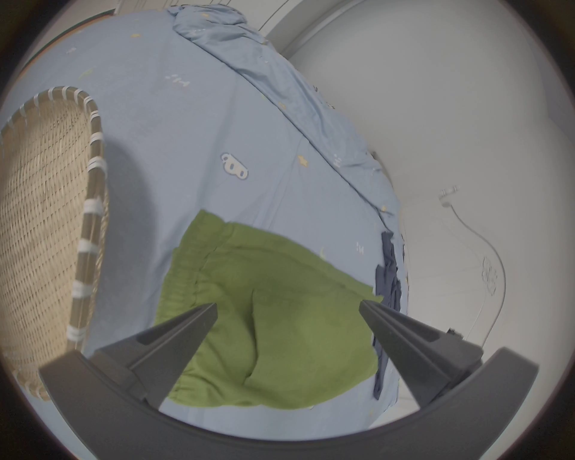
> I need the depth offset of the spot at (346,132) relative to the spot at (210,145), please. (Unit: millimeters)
It's 337 mm farther away.
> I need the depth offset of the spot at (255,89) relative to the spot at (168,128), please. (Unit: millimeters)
It's 156 mm farther away.
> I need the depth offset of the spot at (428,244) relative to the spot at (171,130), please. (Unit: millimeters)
It's 666 mm farther away.
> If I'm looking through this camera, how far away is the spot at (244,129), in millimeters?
Close to 259 mm.
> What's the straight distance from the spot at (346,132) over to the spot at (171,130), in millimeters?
About 609 mm apart.
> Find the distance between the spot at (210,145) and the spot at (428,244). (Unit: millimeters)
About 1277 mm apart.
